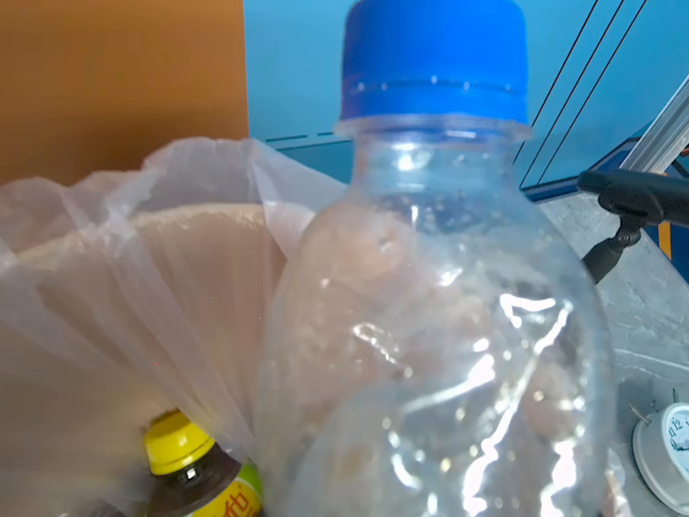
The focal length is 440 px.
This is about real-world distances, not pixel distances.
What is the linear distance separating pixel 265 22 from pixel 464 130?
0.272 m

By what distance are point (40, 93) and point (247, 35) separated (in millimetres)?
124

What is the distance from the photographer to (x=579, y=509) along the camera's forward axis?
6.0 centimetres

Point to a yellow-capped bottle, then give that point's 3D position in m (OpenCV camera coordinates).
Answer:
(194, 499), at (-0.067, 0.105, 0.243)

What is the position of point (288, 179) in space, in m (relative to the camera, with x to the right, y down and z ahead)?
(-0.020, -0.030, 0.178)

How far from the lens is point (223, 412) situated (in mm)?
236

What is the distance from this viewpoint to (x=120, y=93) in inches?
12.30

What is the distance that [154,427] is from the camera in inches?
9.67

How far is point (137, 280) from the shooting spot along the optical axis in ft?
0.568

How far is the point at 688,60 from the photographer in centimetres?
48.6

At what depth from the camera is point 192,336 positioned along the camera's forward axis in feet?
0.654

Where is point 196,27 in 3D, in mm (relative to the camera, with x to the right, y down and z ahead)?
(-90, -137, 291)

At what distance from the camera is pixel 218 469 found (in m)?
0.255

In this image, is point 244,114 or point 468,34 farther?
point 244,114

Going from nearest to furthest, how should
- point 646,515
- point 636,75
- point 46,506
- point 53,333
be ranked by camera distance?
1. point 53,333
2. point 46,506
3. point 646,515
4. point 636,75

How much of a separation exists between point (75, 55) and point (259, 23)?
105 mm

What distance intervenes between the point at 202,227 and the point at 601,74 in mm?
483
